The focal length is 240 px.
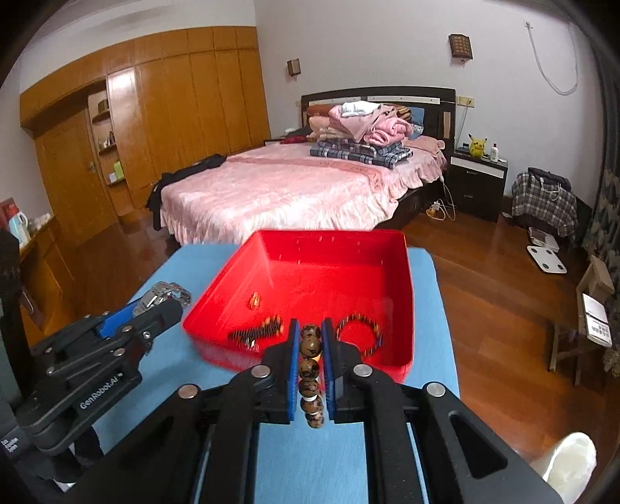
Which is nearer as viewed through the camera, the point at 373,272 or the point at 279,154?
the point at 373,272

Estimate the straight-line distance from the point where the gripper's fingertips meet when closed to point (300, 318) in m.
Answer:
0.196

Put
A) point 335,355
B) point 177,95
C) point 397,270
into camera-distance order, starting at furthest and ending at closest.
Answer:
point 177,95
point 397,270
point 335,355

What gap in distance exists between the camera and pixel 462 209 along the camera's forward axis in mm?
1613

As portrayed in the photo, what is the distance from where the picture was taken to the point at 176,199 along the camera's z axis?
3.841 feet

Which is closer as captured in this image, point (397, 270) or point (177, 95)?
point (397, 270)

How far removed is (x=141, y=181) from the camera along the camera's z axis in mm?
2338

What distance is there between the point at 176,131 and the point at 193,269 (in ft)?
9.926

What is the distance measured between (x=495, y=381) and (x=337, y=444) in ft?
2.660

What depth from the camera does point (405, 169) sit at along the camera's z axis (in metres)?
1.289

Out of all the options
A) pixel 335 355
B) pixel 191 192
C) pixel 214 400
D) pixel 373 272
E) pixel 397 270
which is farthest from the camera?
pixel 191 192

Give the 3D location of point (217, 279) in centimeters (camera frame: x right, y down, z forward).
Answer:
(-12.5, 2.0, 30.6)

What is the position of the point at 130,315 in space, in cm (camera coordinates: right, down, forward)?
(-13.7, 3.9, 14.1)

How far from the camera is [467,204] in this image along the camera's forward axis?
1561 mm

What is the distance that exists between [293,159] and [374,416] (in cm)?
160.6

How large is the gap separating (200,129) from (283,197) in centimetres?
276.7

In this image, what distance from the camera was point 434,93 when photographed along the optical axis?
1.525m

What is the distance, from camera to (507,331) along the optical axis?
74.5cm

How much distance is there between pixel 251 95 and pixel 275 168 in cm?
267.4

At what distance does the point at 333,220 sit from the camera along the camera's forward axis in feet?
3.127

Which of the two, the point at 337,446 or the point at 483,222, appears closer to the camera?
the point at 337,446

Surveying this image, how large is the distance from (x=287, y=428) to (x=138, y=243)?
2553 millimetres

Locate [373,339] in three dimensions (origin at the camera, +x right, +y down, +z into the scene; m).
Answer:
(0.077, 0.091, 0.273)

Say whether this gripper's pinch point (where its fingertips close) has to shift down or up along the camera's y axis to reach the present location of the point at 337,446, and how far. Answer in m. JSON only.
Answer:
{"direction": "down", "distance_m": 0.137}

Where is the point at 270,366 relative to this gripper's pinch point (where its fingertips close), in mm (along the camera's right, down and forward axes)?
(-15, 0, -51)

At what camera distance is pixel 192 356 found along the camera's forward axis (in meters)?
0.280

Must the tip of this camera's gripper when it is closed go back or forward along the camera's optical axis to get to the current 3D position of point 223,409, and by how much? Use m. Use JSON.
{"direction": "back", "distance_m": 0.076}
